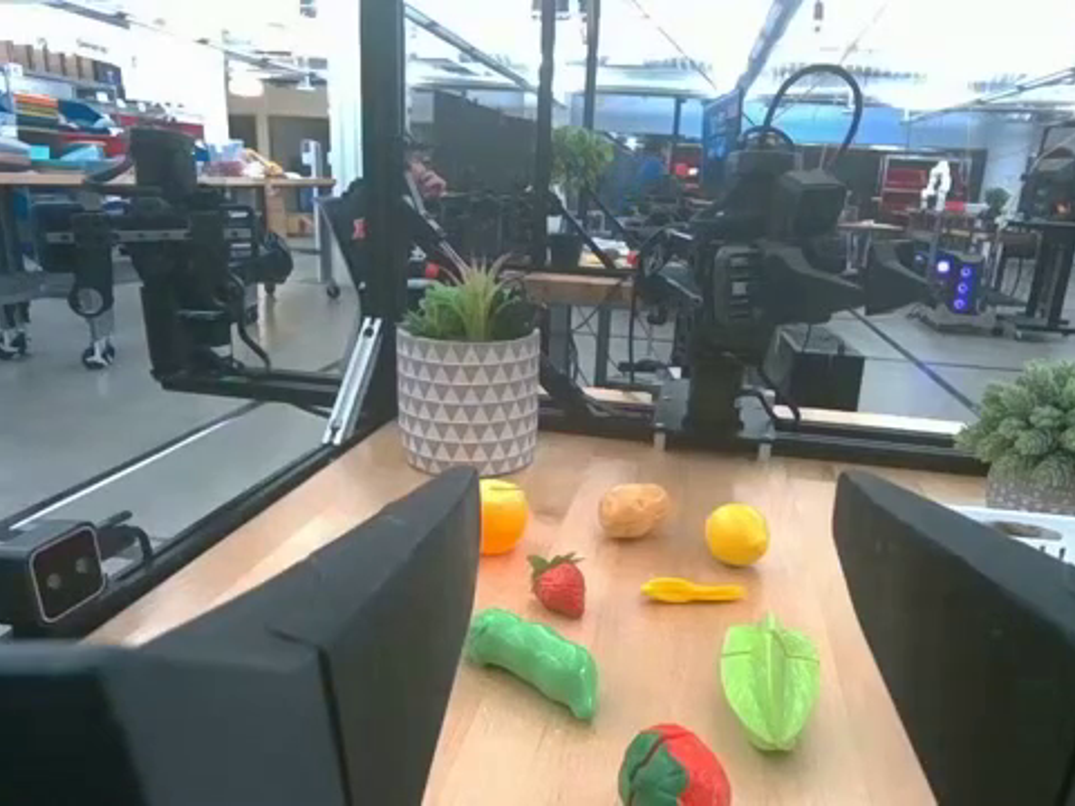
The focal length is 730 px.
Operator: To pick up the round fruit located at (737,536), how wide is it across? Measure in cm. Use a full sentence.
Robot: Width-wise, the round fruit located at (737,536) comes in at 4.2 cm.
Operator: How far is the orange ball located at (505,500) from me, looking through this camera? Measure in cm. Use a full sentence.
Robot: Judging by eye, the orange ball located at (505,500) is 51.3 cm from the camera.
